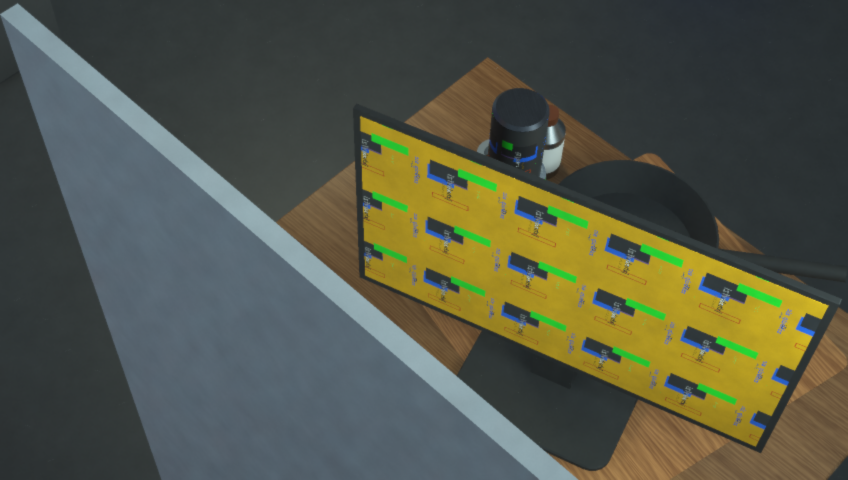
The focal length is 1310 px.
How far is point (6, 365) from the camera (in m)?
2.385
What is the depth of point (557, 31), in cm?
288.6
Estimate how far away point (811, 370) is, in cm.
170.4
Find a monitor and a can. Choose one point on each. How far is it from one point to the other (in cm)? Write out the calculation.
Monitor: at (578, 298), depth ≈ 148.4 cm
Can: at (519, 129), depth ≈ 148.5 cm
Offset in the image plane ≈ 20.3 cm
Depth offset = 148.5 − 148.4 = 0.1 cm
Distance = √(offset in the image plane² + depth offset²) = √(20.3² + 0.1²) = 20.3 cm
